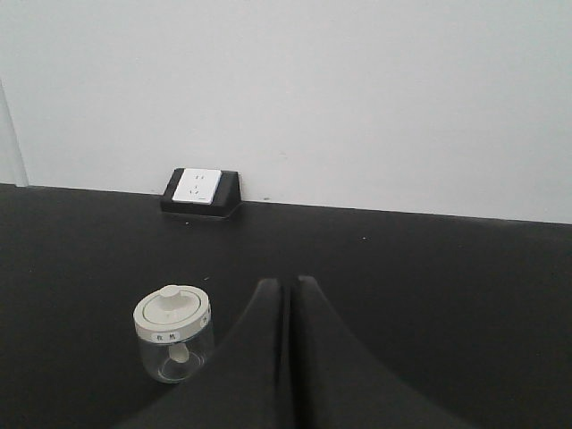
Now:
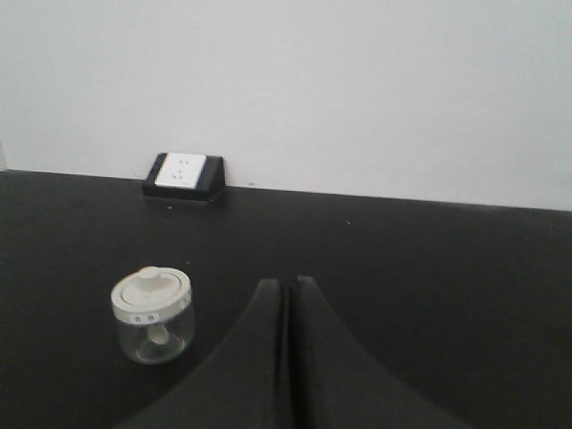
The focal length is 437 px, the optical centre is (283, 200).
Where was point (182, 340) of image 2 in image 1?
[202, 359]
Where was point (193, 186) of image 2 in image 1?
[209, 201]
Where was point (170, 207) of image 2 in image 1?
[187, 223]
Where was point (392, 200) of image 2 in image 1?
[406, 214]
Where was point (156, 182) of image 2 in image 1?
[174, 198]
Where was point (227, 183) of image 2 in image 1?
[243, 198]
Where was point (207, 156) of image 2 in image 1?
[222, 171]
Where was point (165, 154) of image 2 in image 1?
[182, 169]
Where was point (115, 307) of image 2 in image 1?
[138, 326]
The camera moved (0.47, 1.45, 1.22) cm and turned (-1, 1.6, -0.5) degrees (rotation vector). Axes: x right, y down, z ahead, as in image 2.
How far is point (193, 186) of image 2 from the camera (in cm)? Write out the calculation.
Match in image 1: (209, 201)
Lens distortion: small
Without the rotation = (209, 201) rotated by (1, -1.6, 0.5) degrees = (196, 193)
Disparity in y = 193 − 186 = 7 px, too small to triangulate
Depth by eye ≈ 86.9 cm
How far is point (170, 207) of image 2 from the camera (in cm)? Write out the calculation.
Match in image 1: (187, 223)
Lens distortion: small
Without the rotation = (187, 223) rotated by (1, -1.6, 0.5) degrees = (174, 215)
Disparity in y = 215 − 207 = 8 px, too small to triangulate
Depth by eye ≈ 84.6 cm
